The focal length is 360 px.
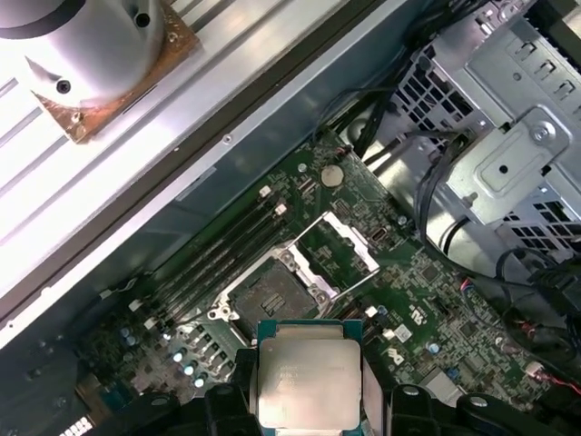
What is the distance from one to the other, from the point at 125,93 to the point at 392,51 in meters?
0.246

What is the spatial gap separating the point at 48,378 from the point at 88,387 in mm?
58

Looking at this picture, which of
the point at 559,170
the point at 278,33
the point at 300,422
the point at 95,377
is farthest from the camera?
the point at 278,33

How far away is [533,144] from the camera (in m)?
0.242

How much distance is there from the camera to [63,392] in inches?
9.99

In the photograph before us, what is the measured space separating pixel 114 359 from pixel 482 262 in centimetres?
34.5

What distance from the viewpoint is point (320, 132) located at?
320mm

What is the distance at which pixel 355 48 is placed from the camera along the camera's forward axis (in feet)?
0.609

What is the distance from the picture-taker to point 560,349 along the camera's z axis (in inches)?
12.11

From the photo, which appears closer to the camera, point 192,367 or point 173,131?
point 192,367

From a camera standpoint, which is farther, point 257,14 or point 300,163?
point 257,14

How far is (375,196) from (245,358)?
0.713ft

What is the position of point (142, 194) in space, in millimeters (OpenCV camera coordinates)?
(-70, -13, 173)

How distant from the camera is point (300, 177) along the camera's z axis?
325 millimetres

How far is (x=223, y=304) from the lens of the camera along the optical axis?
317 mm

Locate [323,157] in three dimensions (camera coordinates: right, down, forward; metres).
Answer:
(0.032, -0.058, 0.327)

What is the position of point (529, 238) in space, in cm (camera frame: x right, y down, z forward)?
(21.0, 1.5, 31.1)

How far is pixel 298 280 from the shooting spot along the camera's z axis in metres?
0.315

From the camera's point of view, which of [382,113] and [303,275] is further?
[382,113]

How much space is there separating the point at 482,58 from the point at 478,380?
26.2cm

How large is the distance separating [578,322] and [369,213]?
0.171 meters

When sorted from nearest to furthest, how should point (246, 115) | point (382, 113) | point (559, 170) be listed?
point (246, 115), point (559, 170), point (382, 113)

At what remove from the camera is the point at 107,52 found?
0.973ft
